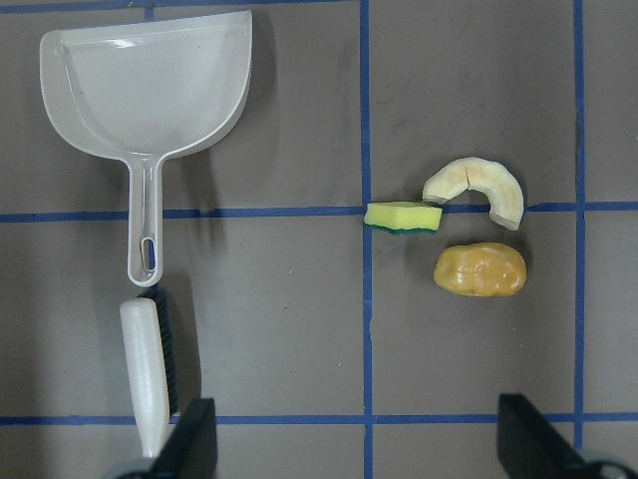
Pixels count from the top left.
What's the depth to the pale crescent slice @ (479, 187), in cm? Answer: 49.7 cm
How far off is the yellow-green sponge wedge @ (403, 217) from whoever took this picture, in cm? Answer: 47.4 cm
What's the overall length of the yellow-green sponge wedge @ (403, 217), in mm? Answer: 82 mm
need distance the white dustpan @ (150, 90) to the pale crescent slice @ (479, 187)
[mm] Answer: 382 mm
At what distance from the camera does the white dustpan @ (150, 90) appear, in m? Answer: 0.523 m
